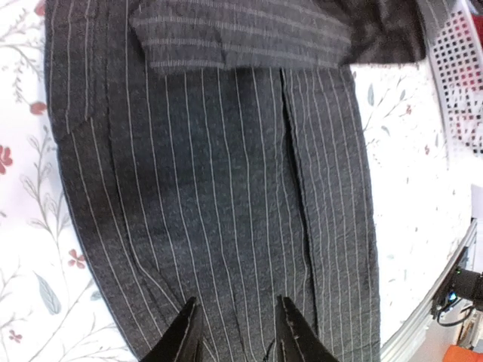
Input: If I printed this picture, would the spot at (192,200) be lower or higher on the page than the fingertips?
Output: higher
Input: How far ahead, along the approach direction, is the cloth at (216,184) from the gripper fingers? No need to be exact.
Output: 8 centimetres
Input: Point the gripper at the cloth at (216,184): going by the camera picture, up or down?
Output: up
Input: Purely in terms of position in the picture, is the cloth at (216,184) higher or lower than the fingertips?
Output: higher
